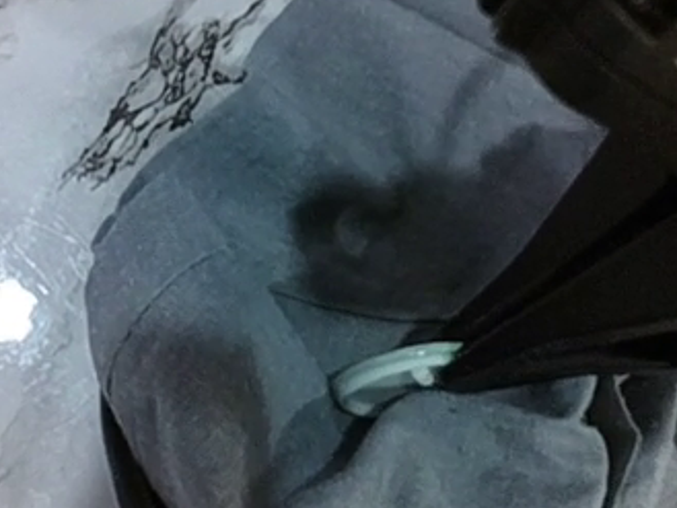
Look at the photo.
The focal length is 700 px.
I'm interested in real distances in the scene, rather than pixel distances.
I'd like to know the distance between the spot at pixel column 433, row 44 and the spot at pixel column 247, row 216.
Approx. 0.091 m.
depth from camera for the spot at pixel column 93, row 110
Approx. 0.194 m.
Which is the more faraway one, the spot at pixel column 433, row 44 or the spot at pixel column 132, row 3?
The spot at pixel column 433, row 44.
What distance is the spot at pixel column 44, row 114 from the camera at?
Approx. 0.189 m.
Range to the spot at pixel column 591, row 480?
Approx. 0.163 m.
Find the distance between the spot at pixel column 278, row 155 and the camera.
Approx. 0.210 m.
